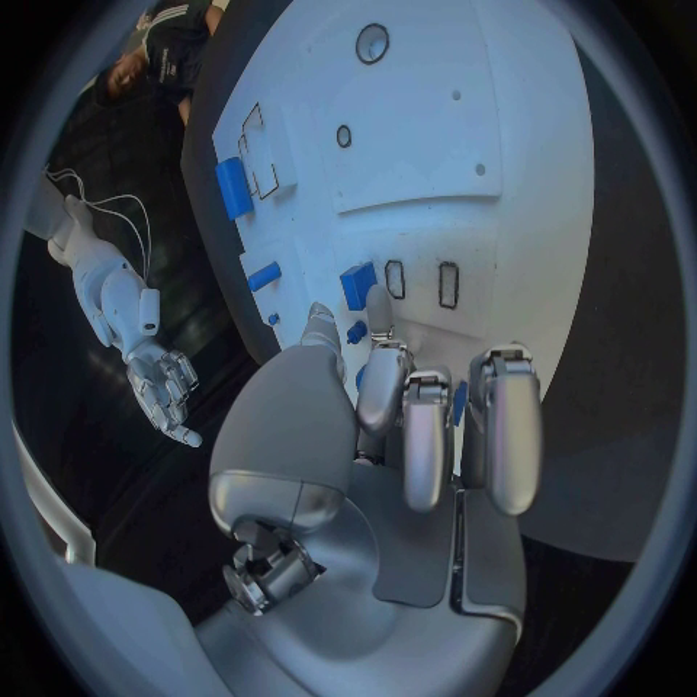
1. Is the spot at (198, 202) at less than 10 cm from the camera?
No
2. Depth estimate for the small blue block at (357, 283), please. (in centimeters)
12.6
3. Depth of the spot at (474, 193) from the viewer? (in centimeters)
7.5
